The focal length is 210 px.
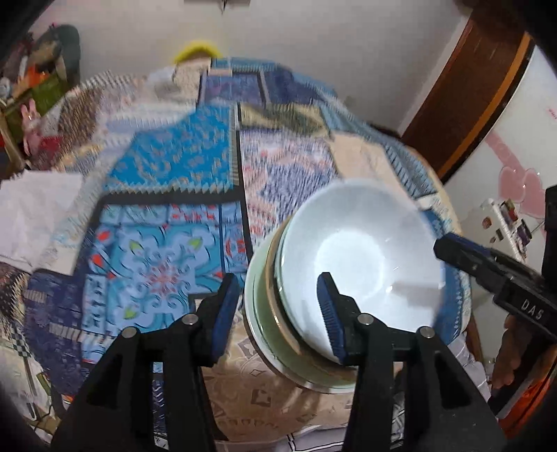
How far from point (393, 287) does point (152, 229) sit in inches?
10.42

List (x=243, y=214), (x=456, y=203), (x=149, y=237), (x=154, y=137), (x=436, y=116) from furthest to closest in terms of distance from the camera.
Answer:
(x=436, y=116), (x=456, y=203), (x=154, y=137), (x=243, y=214), (x=149, y=237)

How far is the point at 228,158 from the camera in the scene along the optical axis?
12.64 inches

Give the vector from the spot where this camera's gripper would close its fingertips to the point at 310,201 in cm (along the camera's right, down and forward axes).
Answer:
(2.3, -5.2, 2.0)

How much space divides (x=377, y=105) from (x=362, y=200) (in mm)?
2132

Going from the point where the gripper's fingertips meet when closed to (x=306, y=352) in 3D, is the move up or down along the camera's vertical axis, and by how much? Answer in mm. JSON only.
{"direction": "down", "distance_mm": 46}

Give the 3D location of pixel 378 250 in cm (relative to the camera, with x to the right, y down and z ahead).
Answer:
(9.8, 2.5, 19.4)

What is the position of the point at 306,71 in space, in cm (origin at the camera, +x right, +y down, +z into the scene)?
(21.4, -117.9, 132.6)

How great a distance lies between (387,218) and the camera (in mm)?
183

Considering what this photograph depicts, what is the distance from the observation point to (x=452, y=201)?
1036 millimetres

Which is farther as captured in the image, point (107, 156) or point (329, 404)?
point (107, 156)

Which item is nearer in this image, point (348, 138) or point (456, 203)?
point (348, 138)

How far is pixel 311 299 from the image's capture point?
142mm

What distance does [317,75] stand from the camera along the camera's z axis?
136.8cm

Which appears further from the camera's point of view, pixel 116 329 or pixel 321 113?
pixel 321 113

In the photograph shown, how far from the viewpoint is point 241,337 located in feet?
0.57

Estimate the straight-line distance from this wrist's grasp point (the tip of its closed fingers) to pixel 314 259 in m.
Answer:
0.05

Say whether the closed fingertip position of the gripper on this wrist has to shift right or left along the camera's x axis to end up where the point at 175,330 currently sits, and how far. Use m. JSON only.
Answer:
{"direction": "left", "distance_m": 0.039}

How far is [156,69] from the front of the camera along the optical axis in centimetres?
96.4

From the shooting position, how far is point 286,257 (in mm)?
135

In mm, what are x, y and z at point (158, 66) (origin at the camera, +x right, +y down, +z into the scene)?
(-796, -1050, 954)

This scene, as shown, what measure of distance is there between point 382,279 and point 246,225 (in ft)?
0.53

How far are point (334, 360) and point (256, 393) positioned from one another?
89mm

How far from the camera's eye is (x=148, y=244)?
20.7cm

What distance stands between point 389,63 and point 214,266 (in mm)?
2099

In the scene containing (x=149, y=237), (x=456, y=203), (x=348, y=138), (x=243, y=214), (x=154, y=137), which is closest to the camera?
(x=149, y=237)

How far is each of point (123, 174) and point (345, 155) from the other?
39.7 cm
